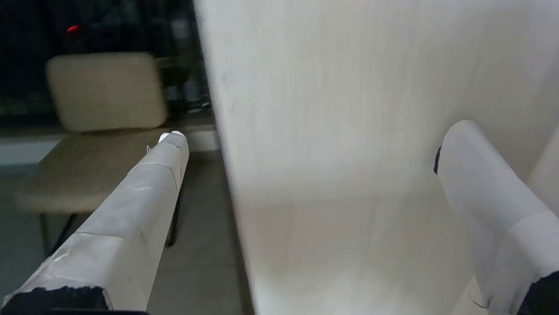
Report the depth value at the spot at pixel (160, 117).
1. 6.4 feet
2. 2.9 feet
1
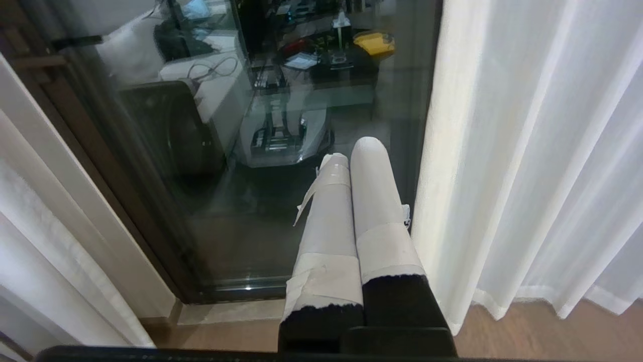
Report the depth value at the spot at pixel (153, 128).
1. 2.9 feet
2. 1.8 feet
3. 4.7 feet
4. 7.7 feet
1
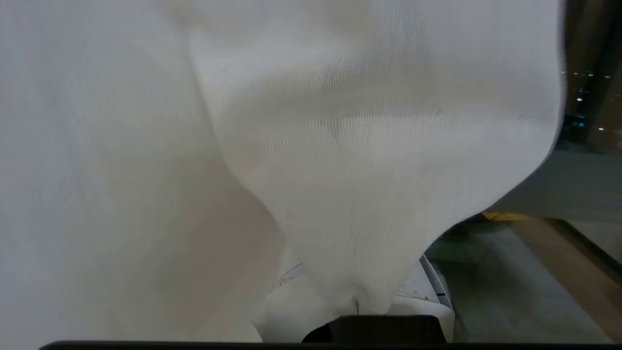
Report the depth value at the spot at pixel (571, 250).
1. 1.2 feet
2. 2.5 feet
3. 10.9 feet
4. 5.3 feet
4
